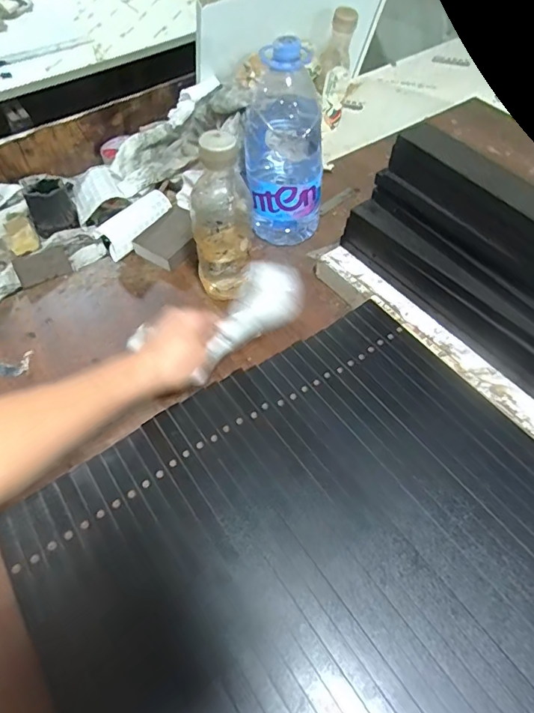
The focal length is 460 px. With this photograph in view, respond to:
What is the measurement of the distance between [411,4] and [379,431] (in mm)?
1169

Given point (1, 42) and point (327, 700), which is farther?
point (1, 42)

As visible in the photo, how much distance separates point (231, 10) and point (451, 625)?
32.24 inches

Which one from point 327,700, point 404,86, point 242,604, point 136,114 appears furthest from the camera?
point 404,86

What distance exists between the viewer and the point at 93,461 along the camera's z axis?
0.444m

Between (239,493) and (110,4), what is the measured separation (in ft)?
4.400

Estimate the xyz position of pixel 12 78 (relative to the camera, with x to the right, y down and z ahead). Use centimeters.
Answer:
(-54.4, -59.4, 98.9)

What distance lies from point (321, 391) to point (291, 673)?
25.2cm

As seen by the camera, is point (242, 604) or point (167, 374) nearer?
point (242, 604)

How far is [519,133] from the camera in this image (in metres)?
0.805

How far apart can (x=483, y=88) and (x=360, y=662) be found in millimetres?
1009

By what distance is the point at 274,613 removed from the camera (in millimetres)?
373

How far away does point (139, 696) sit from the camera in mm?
357

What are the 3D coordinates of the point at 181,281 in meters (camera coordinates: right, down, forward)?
(-0.119, -0.104, 0.645)

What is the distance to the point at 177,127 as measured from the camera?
72.7 centimetres

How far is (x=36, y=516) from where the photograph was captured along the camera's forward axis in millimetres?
418

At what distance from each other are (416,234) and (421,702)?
1.410ft

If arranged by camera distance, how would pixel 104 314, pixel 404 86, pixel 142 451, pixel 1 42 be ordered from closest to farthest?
pixel 142 451 → pixel 104 314 → pixel 404 86 → pixel 1 42

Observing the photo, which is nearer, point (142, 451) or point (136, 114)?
point (142, 451)

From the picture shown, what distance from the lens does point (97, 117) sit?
761 millimetres

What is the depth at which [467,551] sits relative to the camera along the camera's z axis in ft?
1.324

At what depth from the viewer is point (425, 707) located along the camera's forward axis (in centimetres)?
33.5

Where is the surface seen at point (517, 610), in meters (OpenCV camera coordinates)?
(0.202, 0.205, 0.373)
